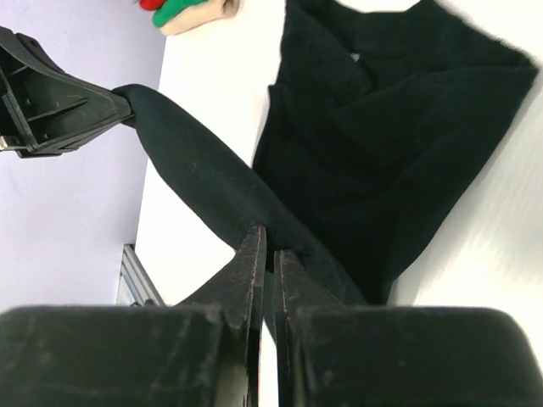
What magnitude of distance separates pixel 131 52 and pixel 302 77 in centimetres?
52.9

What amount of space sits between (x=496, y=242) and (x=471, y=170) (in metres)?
0.044

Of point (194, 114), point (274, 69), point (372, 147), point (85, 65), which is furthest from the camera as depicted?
point (85, 65)

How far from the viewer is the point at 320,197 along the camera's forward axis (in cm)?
32.1

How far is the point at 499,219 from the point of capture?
20.8cm

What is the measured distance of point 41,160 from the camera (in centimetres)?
70.6

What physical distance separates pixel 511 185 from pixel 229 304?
0.192 m

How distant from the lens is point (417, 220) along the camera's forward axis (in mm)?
243

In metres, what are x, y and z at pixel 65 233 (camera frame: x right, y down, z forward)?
(-0.434, 0.063, 0.779)

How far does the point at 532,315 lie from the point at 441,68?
0.156 meters

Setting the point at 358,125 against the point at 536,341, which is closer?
the point at 536,341

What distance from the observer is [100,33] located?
0.692 m

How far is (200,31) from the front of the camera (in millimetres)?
558

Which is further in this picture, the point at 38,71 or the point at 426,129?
the point at 38,71

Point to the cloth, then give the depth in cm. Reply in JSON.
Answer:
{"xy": [394, 127], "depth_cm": 25.9}

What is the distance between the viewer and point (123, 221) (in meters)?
0.839

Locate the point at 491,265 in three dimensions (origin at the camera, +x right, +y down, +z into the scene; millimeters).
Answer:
(129, 36, 210)

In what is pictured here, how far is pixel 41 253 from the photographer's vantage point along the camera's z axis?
2.514ft
